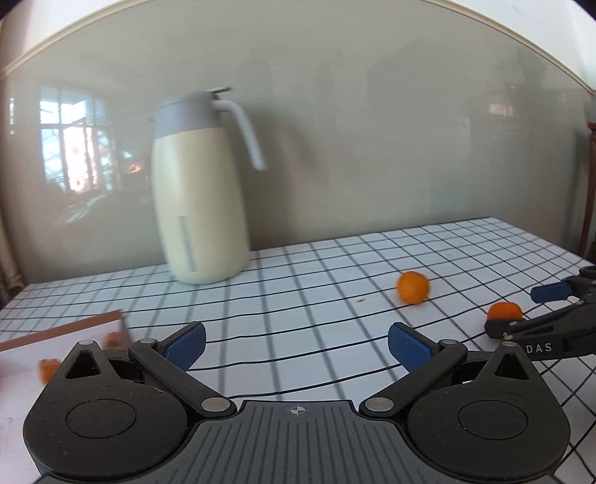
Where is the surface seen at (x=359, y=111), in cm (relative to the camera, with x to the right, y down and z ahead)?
(11.7, -27.9, 47.5)

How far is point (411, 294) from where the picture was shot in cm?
29.2

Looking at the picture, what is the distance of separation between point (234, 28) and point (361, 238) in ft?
1.554

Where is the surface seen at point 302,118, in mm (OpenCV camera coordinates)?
(7, -254, 465)

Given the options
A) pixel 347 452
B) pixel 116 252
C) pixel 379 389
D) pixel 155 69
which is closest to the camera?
pixel 347 452

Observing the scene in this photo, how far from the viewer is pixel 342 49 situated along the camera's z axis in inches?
16.70

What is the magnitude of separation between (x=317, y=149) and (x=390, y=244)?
218 millimetres

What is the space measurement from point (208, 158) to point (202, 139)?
2.9 cm

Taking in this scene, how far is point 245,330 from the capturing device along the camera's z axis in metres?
0.290

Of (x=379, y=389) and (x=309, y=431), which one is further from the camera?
(x=379, y=389)

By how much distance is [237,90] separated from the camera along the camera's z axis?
16.81 inches

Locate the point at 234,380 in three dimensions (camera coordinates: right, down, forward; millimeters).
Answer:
(-56, 107, 223)

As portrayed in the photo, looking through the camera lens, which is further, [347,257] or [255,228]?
[255,228]

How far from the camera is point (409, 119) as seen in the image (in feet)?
1.623

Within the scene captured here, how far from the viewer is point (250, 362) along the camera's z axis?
0.244 metres

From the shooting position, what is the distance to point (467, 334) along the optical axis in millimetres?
240

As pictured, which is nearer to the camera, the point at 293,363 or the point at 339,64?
the point at 293,363

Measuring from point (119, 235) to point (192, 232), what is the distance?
0.818 feet

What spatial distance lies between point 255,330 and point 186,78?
1.462 feet

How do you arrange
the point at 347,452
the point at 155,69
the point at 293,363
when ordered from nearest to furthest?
the point at 347,452, the point at 293,363, the point at 155,69

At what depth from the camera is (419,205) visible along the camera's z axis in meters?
0.565

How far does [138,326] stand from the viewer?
0.302 meters

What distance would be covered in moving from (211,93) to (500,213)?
742 mm
